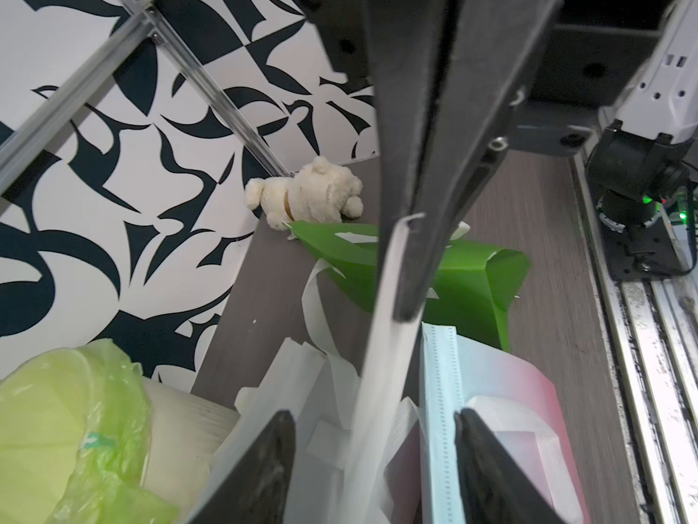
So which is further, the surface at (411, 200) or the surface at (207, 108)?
the surface at (207, 108)
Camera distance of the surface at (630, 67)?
about 3.4 in
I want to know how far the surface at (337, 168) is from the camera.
about 24.1 in
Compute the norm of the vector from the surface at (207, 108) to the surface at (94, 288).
about 18.3 in
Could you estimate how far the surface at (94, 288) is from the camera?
about 22.5 in
